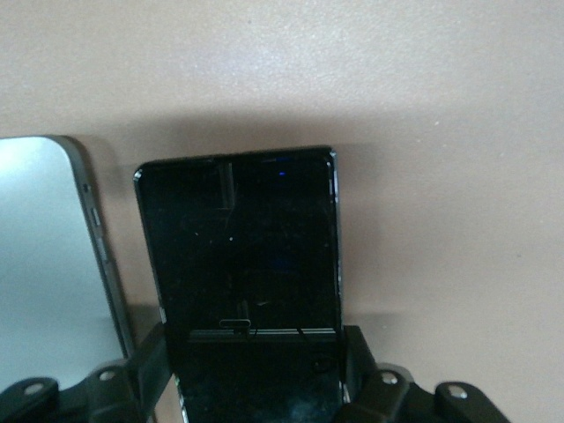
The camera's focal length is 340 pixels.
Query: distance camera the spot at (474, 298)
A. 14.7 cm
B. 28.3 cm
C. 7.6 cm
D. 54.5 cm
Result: A
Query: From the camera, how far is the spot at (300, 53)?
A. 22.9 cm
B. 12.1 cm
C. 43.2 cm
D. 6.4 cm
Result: B
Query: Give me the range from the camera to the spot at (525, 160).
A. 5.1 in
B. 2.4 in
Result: A
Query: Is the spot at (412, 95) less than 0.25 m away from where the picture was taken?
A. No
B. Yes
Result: B
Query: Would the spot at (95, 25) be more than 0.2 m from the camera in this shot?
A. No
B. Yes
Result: A
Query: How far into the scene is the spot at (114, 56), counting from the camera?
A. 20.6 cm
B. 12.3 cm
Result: B
